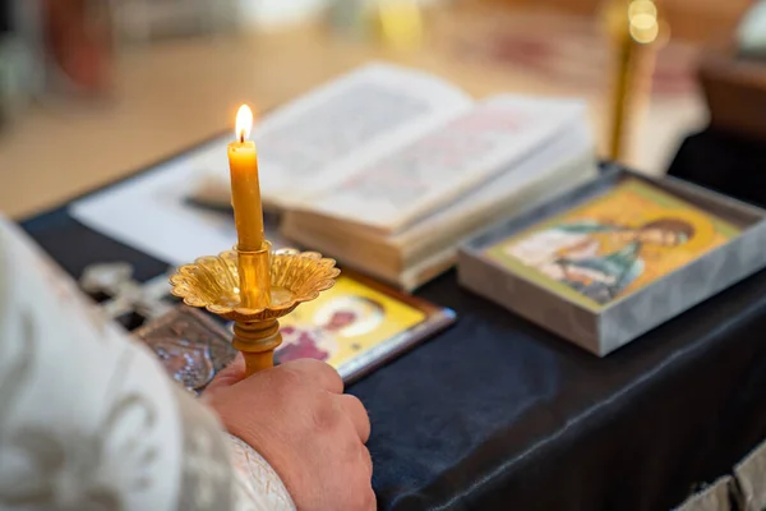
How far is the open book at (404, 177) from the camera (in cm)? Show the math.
Edges: (259, 172), (595, 172)
Physical size ≈ 33.4 cm
Size in pixels = 595 − 259 = 336 px
Focal length ≈ 1010 px
Depth = focal length × physical size ÷ size in pixels = 1010 × 33.4 ÷ 336 = 100.4 cm
